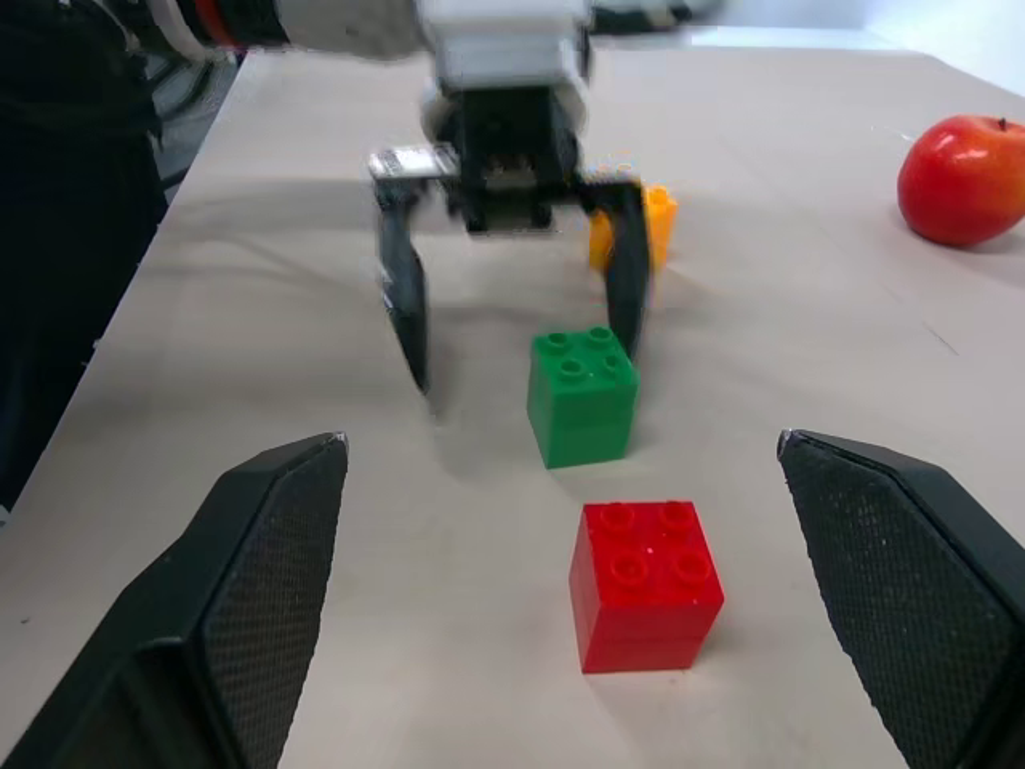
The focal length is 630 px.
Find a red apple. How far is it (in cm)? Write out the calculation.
Pixel: (964, 180)
Edges: (960, 114), (960, 247)
Span in the image = 247 − 114 = 133 px
True span ≈ 7.4 cm
Depth = focal length × true span ÷ span in the image = 630 × 7.4 ÷ 133 = 35.1 cm
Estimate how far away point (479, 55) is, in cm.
17.3
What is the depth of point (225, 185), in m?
0.384
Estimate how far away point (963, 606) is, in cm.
6.3
